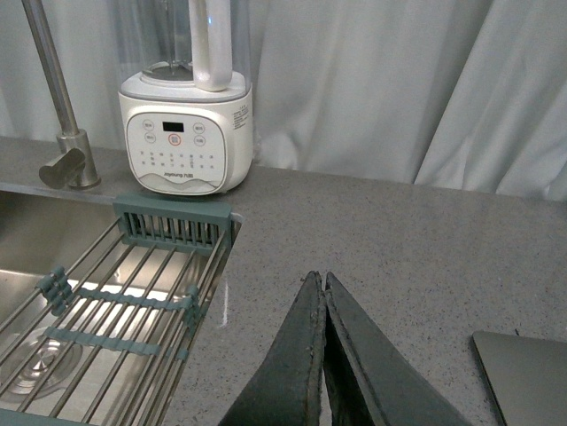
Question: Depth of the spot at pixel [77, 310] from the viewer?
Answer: 0.505 meters

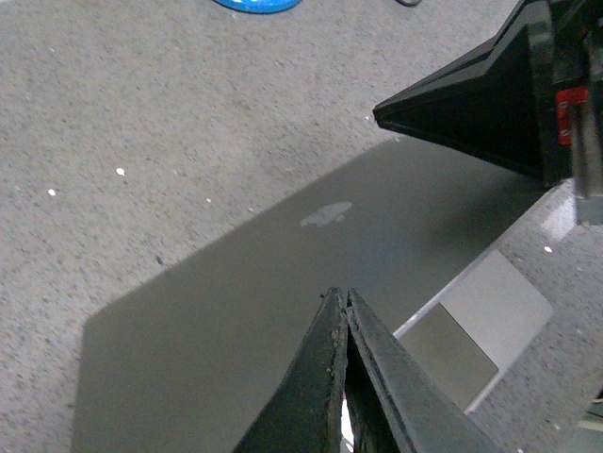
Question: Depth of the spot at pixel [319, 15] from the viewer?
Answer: 0.470 meters

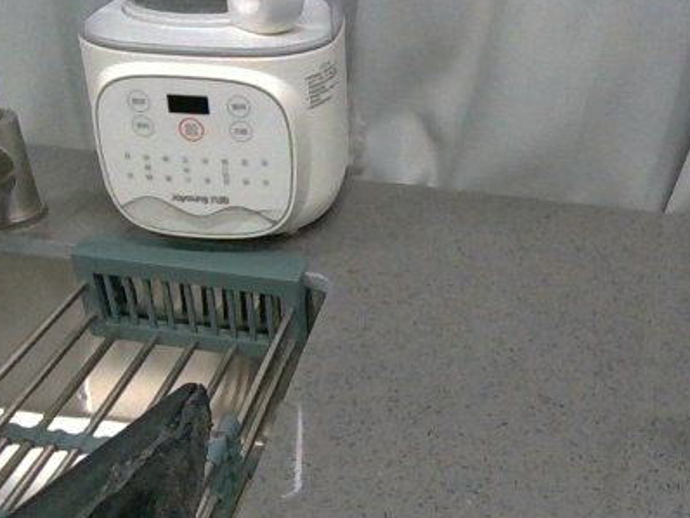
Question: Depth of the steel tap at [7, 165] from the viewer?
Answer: 0.604 meters

